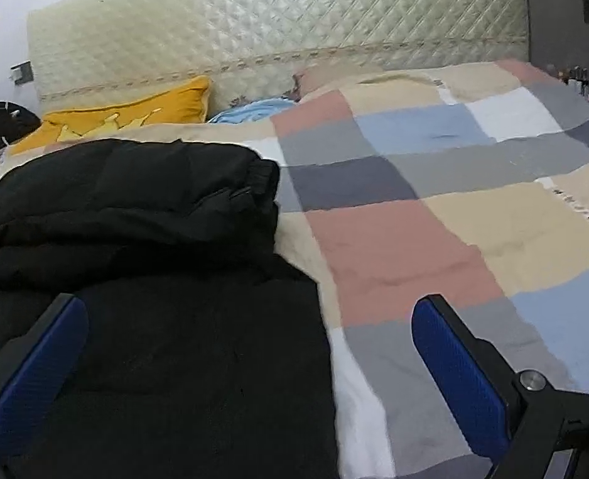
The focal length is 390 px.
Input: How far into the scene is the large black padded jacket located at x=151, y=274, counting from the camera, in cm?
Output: 38.8 centimetres
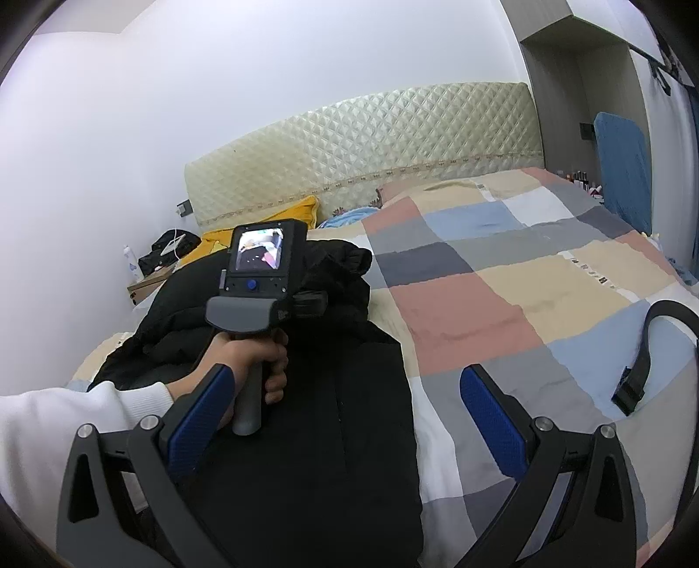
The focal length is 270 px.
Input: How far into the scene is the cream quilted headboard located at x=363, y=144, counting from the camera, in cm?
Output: 99.6 centimetres
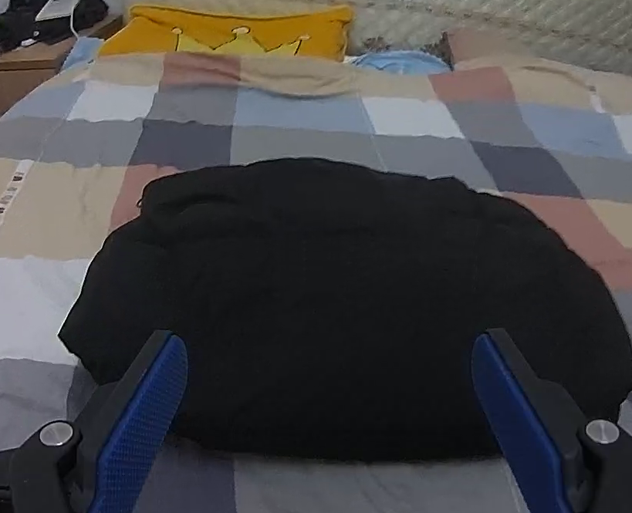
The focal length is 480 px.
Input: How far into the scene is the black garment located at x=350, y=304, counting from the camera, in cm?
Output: 36.9 centimetres
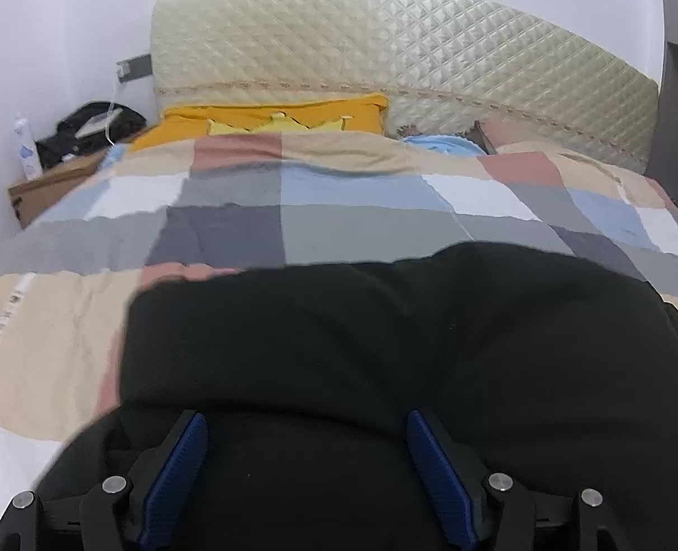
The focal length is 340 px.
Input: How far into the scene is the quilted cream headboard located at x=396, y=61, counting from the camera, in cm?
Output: 82.6 centimetres
